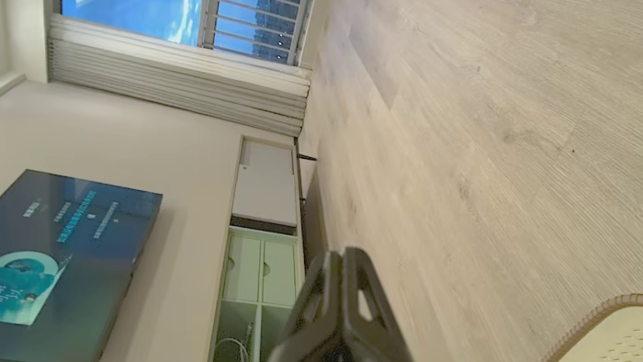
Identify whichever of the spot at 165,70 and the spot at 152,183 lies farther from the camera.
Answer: spot at 165,70
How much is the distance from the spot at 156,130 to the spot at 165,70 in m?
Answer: 0.61
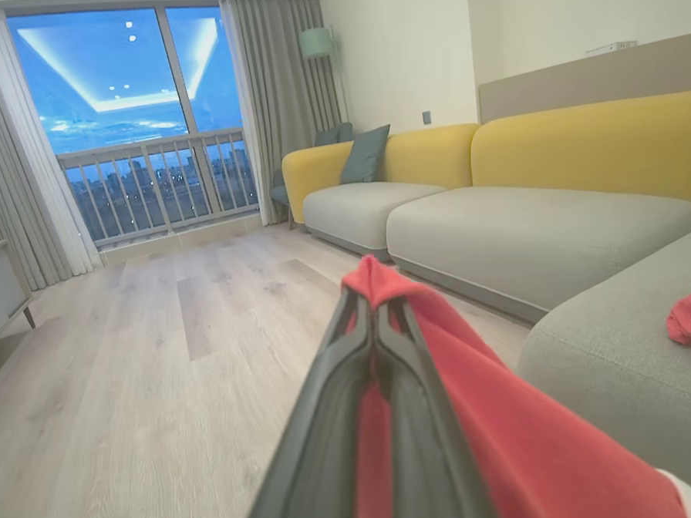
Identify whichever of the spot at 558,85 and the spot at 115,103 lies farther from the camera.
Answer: spot at 115,103
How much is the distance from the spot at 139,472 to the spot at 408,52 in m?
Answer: 3.05
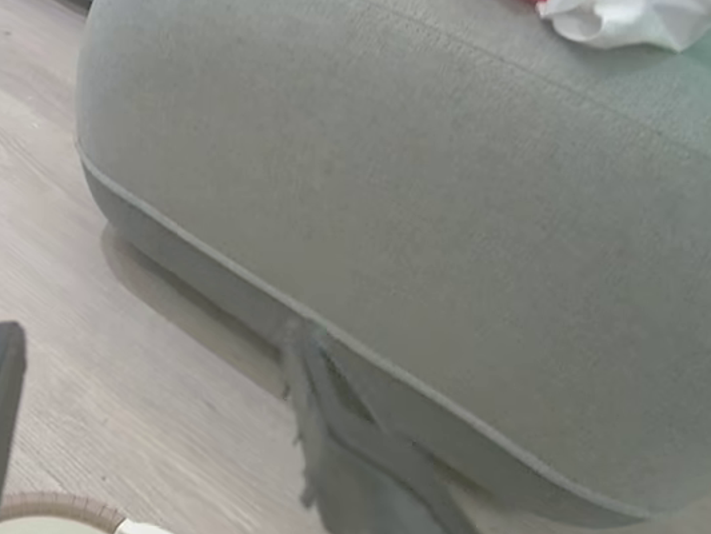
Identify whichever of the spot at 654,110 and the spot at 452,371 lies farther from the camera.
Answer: spot at 452,371
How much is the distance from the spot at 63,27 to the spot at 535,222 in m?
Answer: 0.90
